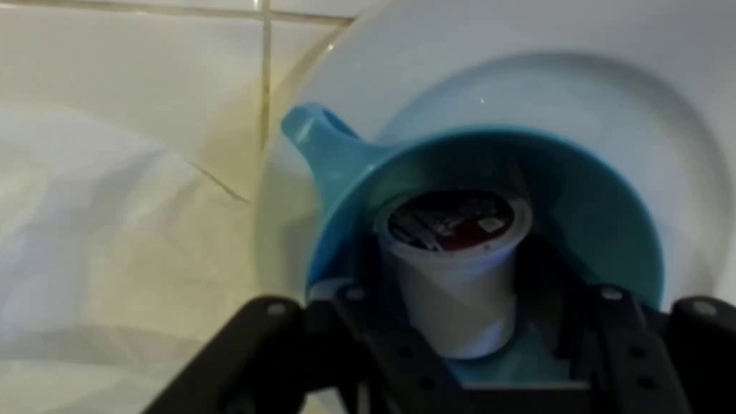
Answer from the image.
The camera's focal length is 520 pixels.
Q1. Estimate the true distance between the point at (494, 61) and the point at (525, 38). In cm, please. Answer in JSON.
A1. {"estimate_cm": 1.2}

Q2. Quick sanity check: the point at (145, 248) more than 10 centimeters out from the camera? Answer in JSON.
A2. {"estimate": true}

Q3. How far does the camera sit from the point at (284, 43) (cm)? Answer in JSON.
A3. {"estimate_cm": 19.4}

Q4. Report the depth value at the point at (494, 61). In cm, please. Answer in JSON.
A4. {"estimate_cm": 17.9}

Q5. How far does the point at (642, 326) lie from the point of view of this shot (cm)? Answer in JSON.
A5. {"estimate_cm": 10.9}

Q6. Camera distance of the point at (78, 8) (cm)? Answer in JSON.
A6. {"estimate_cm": 19.3}

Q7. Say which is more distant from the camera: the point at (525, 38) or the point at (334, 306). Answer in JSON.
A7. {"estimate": "point at (525, 38)"}

